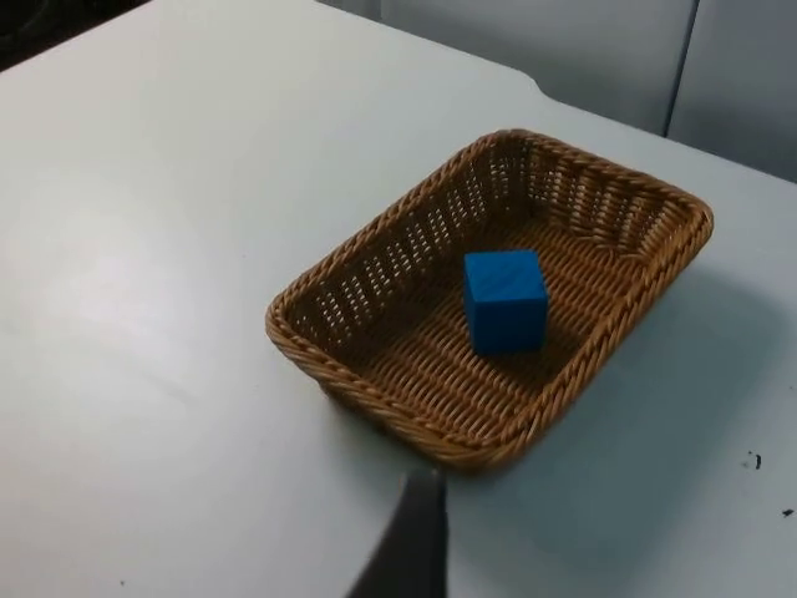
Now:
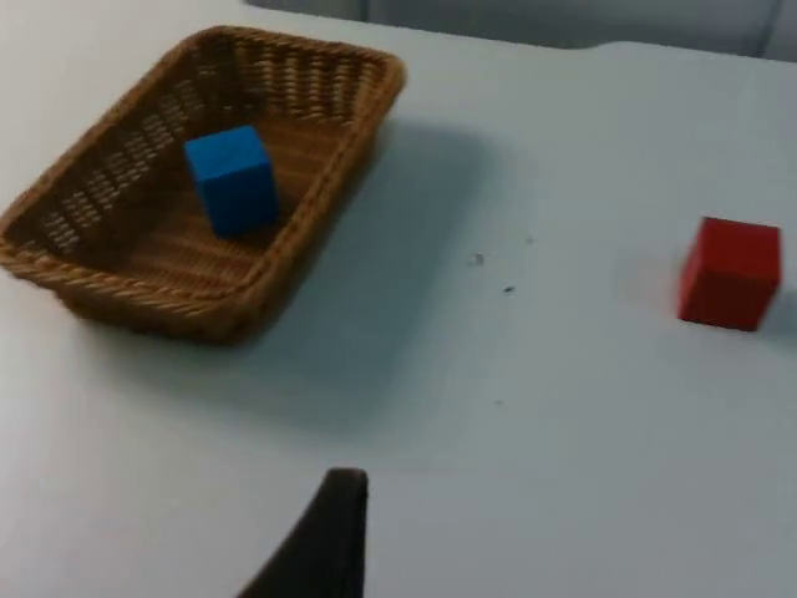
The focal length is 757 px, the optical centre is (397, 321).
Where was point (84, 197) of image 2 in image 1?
[359, 282]
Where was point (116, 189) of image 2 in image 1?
[389, 278]
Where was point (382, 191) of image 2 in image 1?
[654, 341]
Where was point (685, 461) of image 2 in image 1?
out of view
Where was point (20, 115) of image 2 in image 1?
[311, 169]
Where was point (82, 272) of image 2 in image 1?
[347, 374]
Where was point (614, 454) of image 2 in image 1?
out of view
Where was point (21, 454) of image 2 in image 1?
[246, 534]
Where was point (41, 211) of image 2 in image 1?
[320, 293]
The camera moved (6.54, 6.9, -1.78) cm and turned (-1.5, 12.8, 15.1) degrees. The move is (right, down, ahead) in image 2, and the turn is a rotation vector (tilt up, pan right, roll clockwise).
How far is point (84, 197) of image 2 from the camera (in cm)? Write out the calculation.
In image 1: (359, 282)
Lens distortion: small
With the camera's turn undone = (359, 282) rotated by (1.5, -12.8, -15.1) degrees = (174, 295)
Parallax in y = 295 - 197 = 98 px
Pixels from centre = 295 - 321 = -26 px
Depth = (focal length * move down - pixels from centre * move ahead) / parallax = (757 * 6.9 - (-26) * (-1.78)) / 98 = (5223.3 - 46.28) / 98 = 5177.02 / 98 = 52.8 cm
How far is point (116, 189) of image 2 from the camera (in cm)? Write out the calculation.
In image 1: (389, 278)
Lens distortion: small
With the camera's turn undone = (389, 278) rotated by (1.5, -12.8, -15.1) degrees = (204, 283)
Parallax in y = 283 - 189 = 94 px
Pixels from centre = 283 - 321 = -38 px
Depth = (focal length * move down - pixels from centre * move ahead) / parallax = (757 * 6.9 - (-38) * (-1.78)) / 94 = (5223.3 - 67.64) / 94 = 5155.66 / 94 = 54.8 cm
